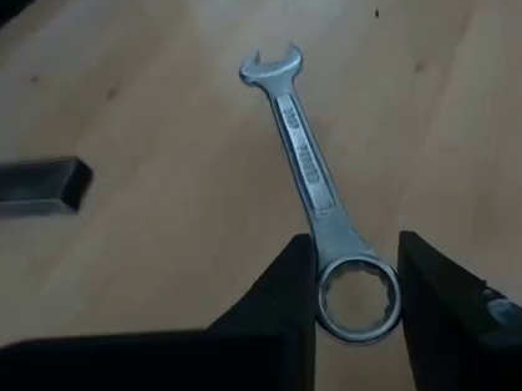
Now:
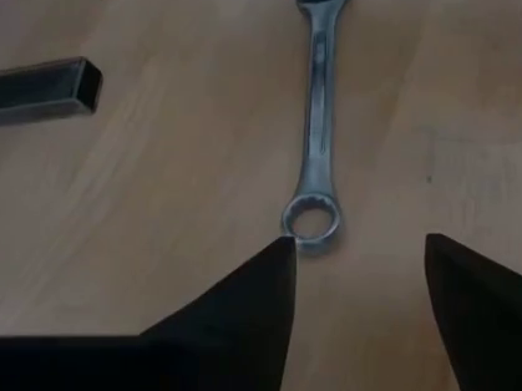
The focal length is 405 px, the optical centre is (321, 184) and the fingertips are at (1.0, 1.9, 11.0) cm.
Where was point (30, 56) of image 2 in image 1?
[27, 151]
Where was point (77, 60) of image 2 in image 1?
[70, 159]
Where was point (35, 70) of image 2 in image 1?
[26, 166]
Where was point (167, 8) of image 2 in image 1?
[168, 110]
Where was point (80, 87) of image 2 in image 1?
[66, 188]
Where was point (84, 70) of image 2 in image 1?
[74, 170]
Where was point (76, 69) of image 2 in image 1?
[66, 168]
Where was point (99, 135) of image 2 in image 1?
[81, 231]
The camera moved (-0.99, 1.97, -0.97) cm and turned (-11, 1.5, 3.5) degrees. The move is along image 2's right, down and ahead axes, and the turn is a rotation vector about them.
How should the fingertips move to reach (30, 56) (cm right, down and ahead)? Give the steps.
Same point in image 1: (27, 151)
Lens distortion: small
Without the rotation = (27, 151) rotated by (11, -1.5, -3.5) degrees = (-3, 89)
Parallax in x = -3 - 30 = -33 px
Pixels from centre = -3 - 321 = -324 px
Depth = (focal length × move right - pixels from centre × move ahead) / parallax = (405 × (-0.99) - (-324) × (-0.97)) / (-33) = (-400.95 - 314.28) / (-33) = -715.23 / (-33) = 21.7 cm
Right of the camera ≈ -15.8 cm
Down from the camera ≈ -7.0 cm
From the fingertips = (right, down, depth) - fingertips = (-15.8, -7.0, 21.7) - (1.0, 1.9, 11.0) = (-16.8, -8.9, 10.7) cm
Is that point where the fingertips would close? no
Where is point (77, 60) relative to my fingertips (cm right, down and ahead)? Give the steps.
Same point in image 1: (70, 159)
Lens distortion: small
Without the rotation = (70, 159) rotated by (11, -1.5, -3.5) degrees = (44, 95)
Parallax in y = 95 - 60 = 35 px
Pixels from centre = 95 - 184 = -89 px
Depth = (focal length × move down - pixels from centre × move ahead) / parallax = (405 × 1.97 - (-89) × (-0.97)) / 35 = (797.85 - 86.33) / 35 = 711.52 / 35 = 20.3 cm
Right of the camera ≈ -12.4 cm
Down from the camera ≈ -6.3 cm
From the fingertips = (right, down, depth) - fingertips = (-12.4, -6.3, 20.3) - (1.0, 1.9, 11.0) = (-13.4, -8.2, 9.3) cm
Is that point where the fingertips would close? no
